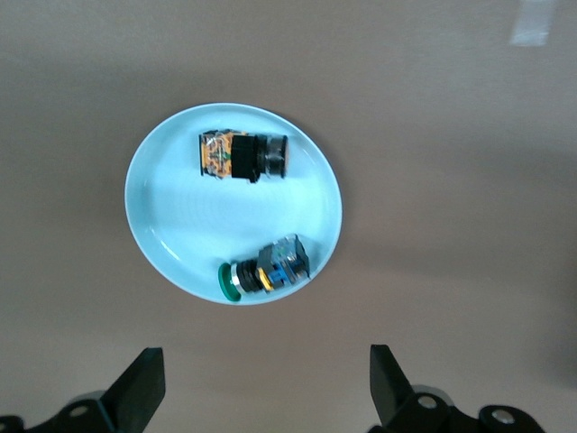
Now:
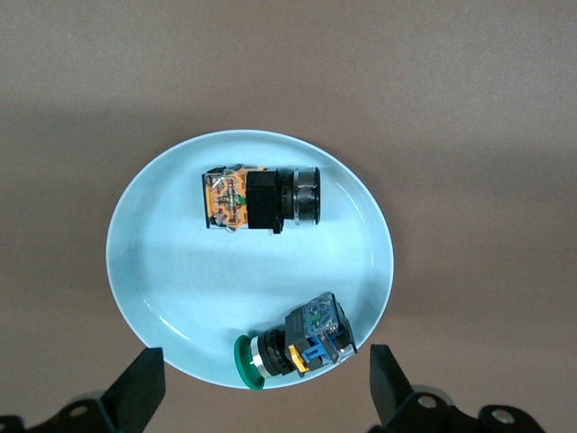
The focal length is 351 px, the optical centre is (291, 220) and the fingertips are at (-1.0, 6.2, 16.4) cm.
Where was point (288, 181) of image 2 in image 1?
[262, 144]
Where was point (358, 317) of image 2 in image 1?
[315, 255]
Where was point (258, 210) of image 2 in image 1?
[239, 164]
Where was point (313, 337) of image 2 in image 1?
[277, 264]
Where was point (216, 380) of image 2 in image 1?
[205, 295]
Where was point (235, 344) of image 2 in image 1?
[219, 268]
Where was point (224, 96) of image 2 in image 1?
[219, 76]
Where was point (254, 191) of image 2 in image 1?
[237, 150]
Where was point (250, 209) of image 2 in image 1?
[233, 163]
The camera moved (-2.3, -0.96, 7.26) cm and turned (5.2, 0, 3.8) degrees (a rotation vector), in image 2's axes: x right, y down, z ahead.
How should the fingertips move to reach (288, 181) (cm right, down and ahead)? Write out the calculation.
In image 1: (262, 144)
Lens distortion: small
With the camera's turn undone = (262, 144) rotated by (-5.2, 0, -3.8) degrees = (259, 179)
Disparity in x = 259 − 288 = -29 px
Pixels from centre = 259 − 291 = -32 px
Depth = (focal length × move right − pixels from centre × move ahead) / disparity = (351 × (-2.3) − (-32) × 7.26) / (-29) = (-807.3 − (-232.32)) / (-29) = -574.98 / (-29) = 19.8 cm
Right of the camera = (x − centre x) × depth / focal length = (288 − 291) × 19.8 / 351 = -0.2 cm
Down from the camera = (y − centre y) × depth / focal length = (181 − 220) × 19.8 / 351 = -2.2 cm
Offset = (right, down, depth) − fingertips = (-0.2, -2.2, 19.8) − (-1.0, 6.2, 16.4) = (0.8, -8.4, 3.4) cm
If I closed now, would that point be between the fingertips? no
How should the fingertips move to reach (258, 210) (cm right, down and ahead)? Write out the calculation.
In image 1: (239, 164)
Lens distortion: small
With the camera's turn undone = (239, 164) rotated by (-5.2, 0, -3.8) degrees = (237, 200)
Disparity in x = 237 − 258 = -21 px
Pixels from centre = 237 − 291 = -54 px
Depth = (focal length × move right − pixels from centre × move ahead) / disparity = (351 × (-2.3) − (-54) × 7.26) / (-21) = (-807.3 − (-392.04)) / (-21) = -415.26 / (-21) = 19.8 cm
Right of the camera = (x − centre x) × depth / focal length = (258 − 291) × 19.8 / 351 = -1.9 cm
Down from the camera = (y − centre y) × depth / focal length = (210 − 220) × 19.8 / 351 = -0.6 cm
Offset = (right, down, depth) − fingertips = (-1.9, -0.6, 19.8) − (-1.0, 6.2, 16.4) = (-0.9, -6.8, 3.4) cm
If I closed now, would that point be between the fingertips? no
